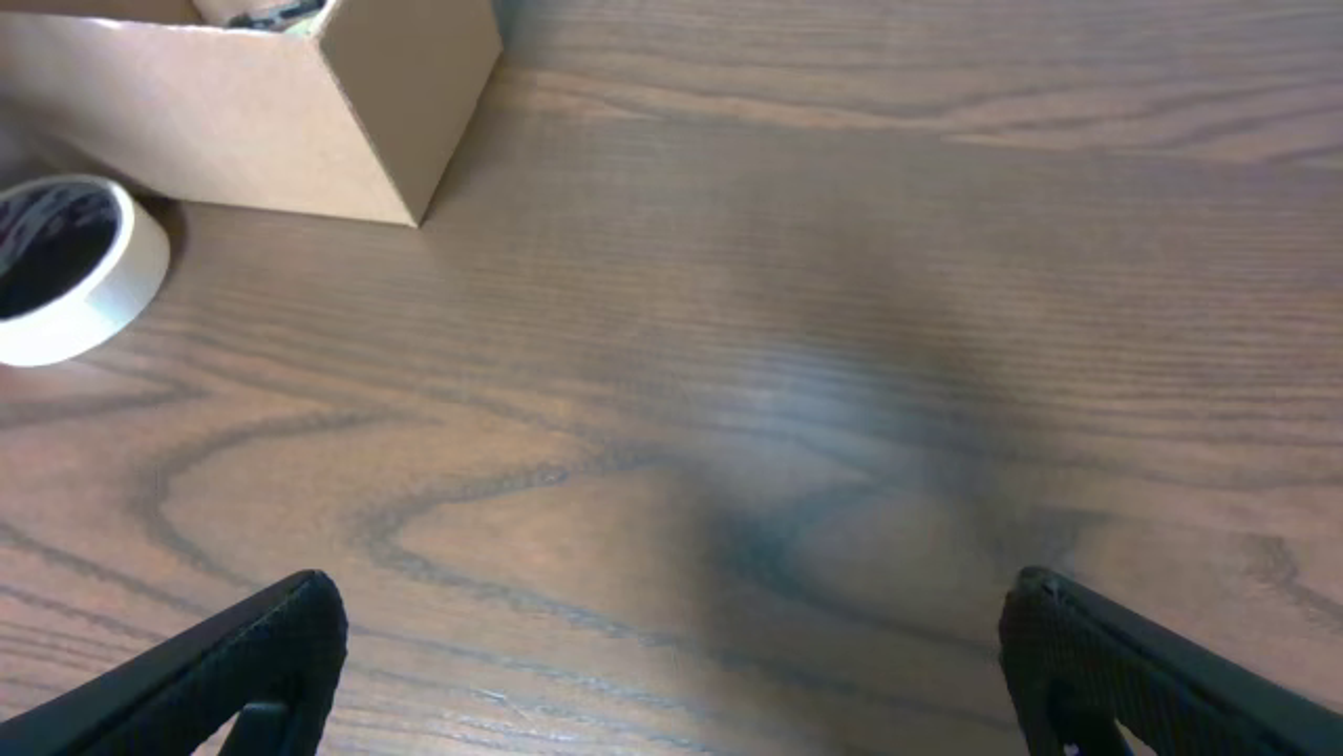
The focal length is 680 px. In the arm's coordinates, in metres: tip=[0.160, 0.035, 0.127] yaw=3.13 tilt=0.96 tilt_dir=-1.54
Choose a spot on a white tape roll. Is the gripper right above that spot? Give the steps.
White tape roll: pixel (72, 303)
Where the gripper would land: (695, 708)
Error right in the picture ≈ -0.263 m
Error up in the picture ≈ 0.153 m
Picture right, in the arm's axes = (cos(yaw), sin(yaw)) = (cos(3.13), sin(3.13)) = (-1.000, 0.012)
Picture up, in the arm's axes = (-sin(yaw), cos(yaw)) = (-0.012, -1.000)
Move = error right × picture right + error up × picture up = -0.263 × (-1.000, 0.012) + 0.153 × (-0.012, -1.000) = (0.261, -0.156) m
Goal = tip + move = (0.160, 0.035) + (0.261, -0.156) = (0.421, -0.121) m
Distance to move = √(0.261² + (-0.156)²) = 0.304 m
Lined up (within 0.02 m)? 0.304 ≥ 0.02, so no
